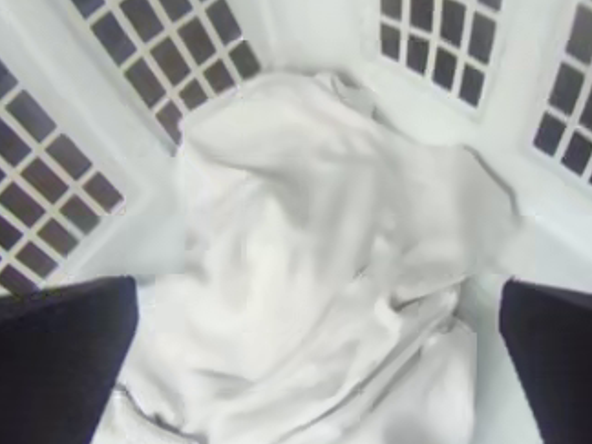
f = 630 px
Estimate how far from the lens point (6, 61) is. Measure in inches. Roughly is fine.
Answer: 12
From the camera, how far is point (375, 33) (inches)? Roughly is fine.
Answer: 15
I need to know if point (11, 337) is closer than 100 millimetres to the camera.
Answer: yep
